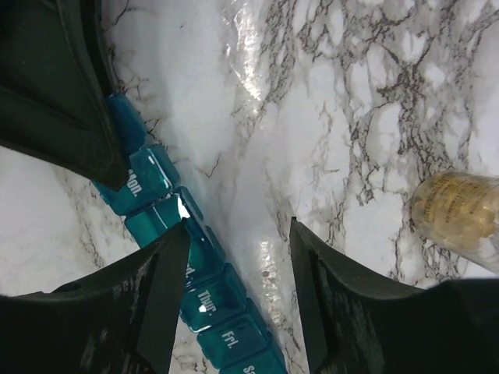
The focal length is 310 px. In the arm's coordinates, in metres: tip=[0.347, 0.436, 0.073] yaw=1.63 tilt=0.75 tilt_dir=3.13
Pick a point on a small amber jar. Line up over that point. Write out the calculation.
Small amber jar: at (458, 216)
Where the gripper would land: (236, 208)
Offset right in the image ≈ 0.119 m
Offset up in the image ≈ 0.001 m
Image right, in the arm's axes = (cos(yaw), sin(yaw)) = (cos(1.63), sin(1.63)) = (-0.059, 0.998)
Image up, in the arm's axes = (-sin(yaw), cos(yaw)) = (-0.998, -0.059)
Move = offset right × image right + offset up × image up = 0.119 × (-0.059, 0.998) + 0.001 × (-0.998, -0.059) = (-0.008, 0.119) m
Goal = tip + move = (0.347, 0.436) + (-0.008, 0.119) = (0.339, 0.555) m
Distance to move = √((-0.008)² + 0.119²) = 0.119 m
Lined up already (within 0.02 m)? 0.119 ≥ 0.02, so no
